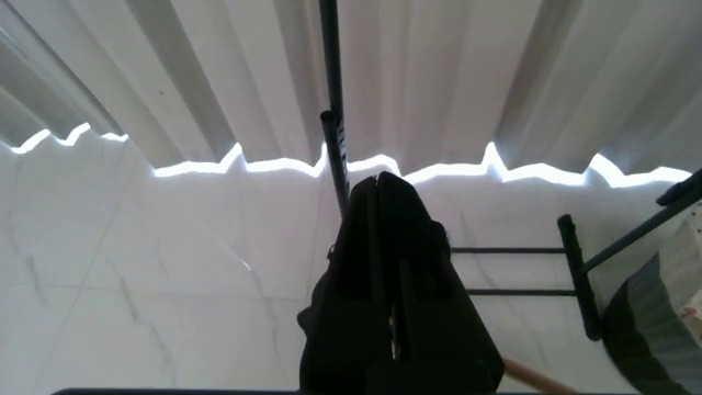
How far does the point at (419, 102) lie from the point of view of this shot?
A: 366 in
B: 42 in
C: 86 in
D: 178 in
B
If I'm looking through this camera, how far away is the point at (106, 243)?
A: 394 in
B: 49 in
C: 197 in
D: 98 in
B
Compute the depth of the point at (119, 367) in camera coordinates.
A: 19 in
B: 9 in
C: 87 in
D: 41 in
D
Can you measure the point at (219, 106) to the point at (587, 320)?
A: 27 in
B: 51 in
B
